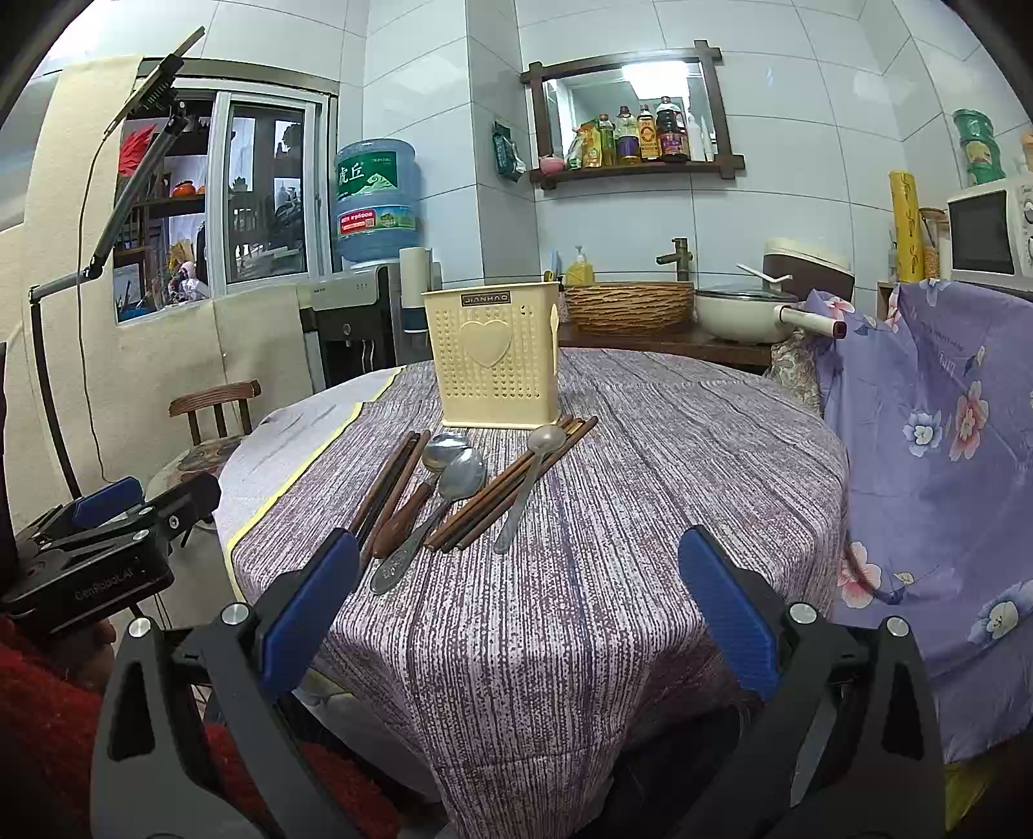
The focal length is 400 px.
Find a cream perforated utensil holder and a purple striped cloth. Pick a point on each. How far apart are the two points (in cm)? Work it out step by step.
Cream perforated utensil holder: at (492, 336), depth ~ 39.9 cm
Purple striped cloth: at (518, 668), depth ~ 15.6 cm
Difference across the image ~ 19.9 cm
Depth difference = 39.9 - 15.6 = 24.3 cm
Distance = sqrt(difference across the image**2 + depth difference**2) = sqrt(19.9**2 + 24.3**2) = 31.4 cm
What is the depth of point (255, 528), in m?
0.256
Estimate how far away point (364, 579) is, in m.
0.210
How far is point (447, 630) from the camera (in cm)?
17.3
